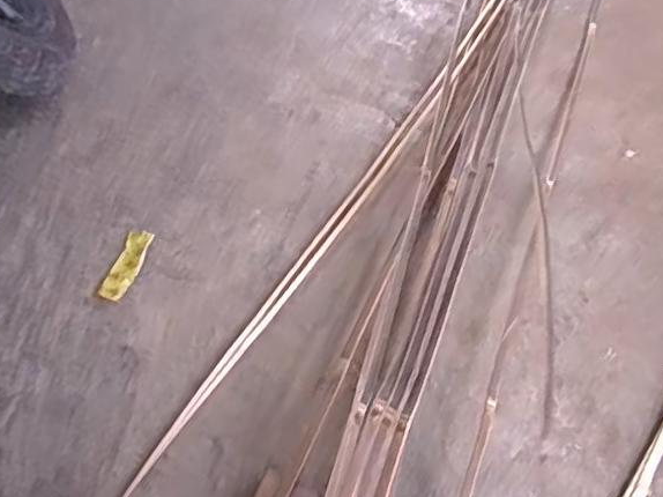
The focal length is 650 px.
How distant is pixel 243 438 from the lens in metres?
0.733

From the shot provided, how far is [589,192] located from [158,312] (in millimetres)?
617

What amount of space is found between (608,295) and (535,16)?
0.460 meters

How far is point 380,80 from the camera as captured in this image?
3.423ft

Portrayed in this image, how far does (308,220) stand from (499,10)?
0.524 m

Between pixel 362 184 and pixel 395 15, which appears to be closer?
pixel 362 184

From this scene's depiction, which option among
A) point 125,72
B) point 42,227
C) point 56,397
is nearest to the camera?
point 56,397

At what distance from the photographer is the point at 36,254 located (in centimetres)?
85.7

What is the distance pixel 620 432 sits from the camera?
729 mm

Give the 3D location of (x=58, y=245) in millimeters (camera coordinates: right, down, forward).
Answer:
(-354, -2, 866)

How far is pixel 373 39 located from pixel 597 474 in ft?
2.471

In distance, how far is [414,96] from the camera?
3.352 ft

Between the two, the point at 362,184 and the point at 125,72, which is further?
the point at 125,72

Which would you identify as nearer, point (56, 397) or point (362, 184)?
point (56, 397)

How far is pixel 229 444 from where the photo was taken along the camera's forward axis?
0.728 meters

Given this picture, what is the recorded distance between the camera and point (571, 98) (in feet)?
3.293

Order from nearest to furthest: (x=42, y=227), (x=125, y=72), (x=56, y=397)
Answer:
1. (x=56, y=397)
2. (x=42, y=227)
3. (x=125, y=72)

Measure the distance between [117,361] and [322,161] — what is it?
0.395 m

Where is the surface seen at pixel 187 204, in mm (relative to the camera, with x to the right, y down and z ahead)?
(-195, -59, 904)

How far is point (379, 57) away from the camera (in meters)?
1.075

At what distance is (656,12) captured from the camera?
114.0 cm

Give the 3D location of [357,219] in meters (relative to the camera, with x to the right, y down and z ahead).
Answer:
(0.038, -0.039, 0.893)

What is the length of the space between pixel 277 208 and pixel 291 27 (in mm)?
369
